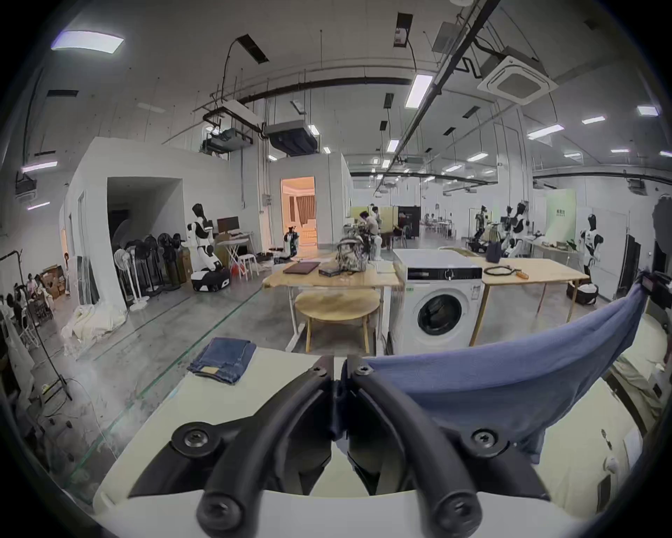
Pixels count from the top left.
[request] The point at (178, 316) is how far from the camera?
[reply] 2.227 m.
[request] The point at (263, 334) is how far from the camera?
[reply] 1.992 m.
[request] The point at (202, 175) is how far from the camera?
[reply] 3.833 m.
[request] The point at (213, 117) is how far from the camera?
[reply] 3.177 m.
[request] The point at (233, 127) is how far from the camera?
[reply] 3.799 m.
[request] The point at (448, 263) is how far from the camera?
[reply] 1.188 m.
